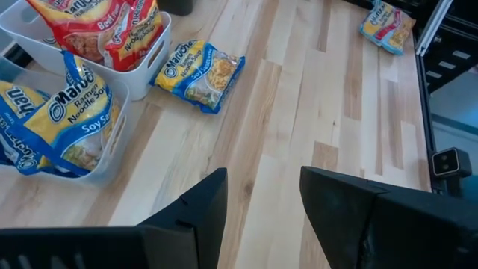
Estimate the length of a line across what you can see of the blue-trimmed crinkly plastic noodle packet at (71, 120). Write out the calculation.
Actual size ≈ 10.5 cm
Endpoints: (47, 157), (100, 78)
Apparent size = sqrt((100 - 47)^2 + (157 - 78)^2) = 95 px
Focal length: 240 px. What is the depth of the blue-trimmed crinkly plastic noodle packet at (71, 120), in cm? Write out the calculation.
Distance = focal length * actual size / apparent size = 240 * 10.5 / 95 = 26.5 cm
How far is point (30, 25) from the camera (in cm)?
36.4
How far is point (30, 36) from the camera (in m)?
0.361
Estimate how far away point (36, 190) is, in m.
0.309
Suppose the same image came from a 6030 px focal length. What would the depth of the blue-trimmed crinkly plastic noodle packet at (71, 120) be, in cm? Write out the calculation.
Distance = focal length * actual size / apparent size = 6030 * 10.5 / 95 = 666.5 cm
